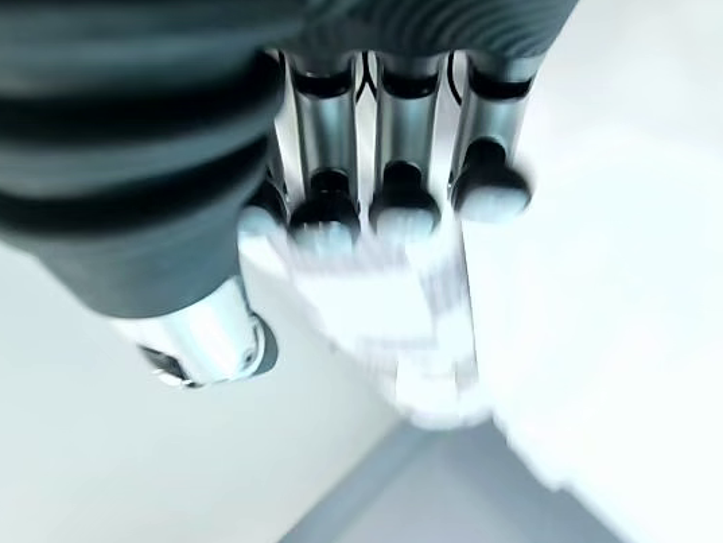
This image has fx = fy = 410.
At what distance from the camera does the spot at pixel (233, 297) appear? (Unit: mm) 132
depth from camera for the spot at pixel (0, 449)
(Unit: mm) 743
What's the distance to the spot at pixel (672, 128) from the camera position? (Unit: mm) 248
